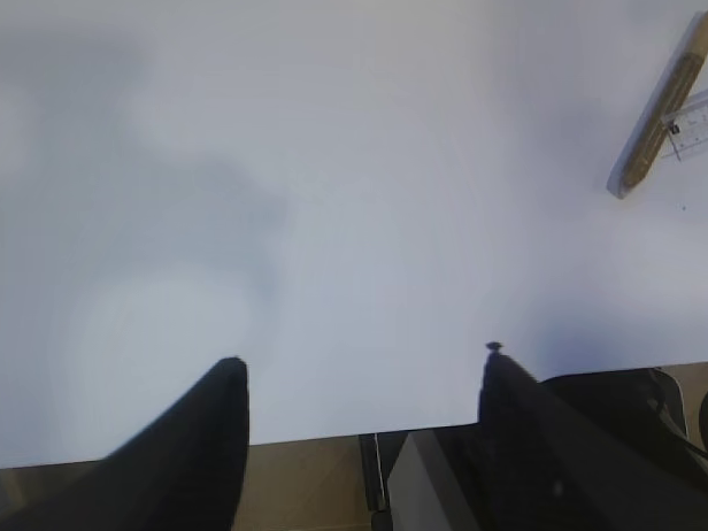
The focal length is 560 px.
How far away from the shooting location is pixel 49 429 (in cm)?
35.5

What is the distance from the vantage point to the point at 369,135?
355 mm

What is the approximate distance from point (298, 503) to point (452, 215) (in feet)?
3.10

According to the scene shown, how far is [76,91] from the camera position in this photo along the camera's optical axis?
352 mm

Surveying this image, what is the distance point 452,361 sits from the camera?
35.7cm

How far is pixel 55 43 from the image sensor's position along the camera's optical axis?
35.1 centimetres

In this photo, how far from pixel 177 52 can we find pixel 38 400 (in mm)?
232

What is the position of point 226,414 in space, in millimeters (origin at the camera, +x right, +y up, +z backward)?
(-23, -26, -102)

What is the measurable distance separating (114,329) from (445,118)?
0.804ft

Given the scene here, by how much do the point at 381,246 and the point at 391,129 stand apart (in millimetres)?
74

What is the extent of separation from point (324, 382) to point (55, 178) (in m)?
0.21

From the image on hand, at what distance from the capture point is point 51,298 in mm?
353

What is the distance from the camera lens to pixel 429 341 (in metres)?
0.36

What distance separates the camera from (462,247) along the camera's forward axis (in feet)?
1.17

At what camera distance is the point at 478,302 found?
1.171 ft

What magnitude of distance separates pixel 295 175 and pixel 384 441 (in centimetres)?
85.4

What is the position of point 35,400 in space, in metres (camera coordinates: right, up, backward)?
(-0.197, -0.083, -0.354)

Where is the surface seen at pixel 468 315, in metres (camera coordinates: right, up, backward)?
(0.072, -0.031, -0.357)
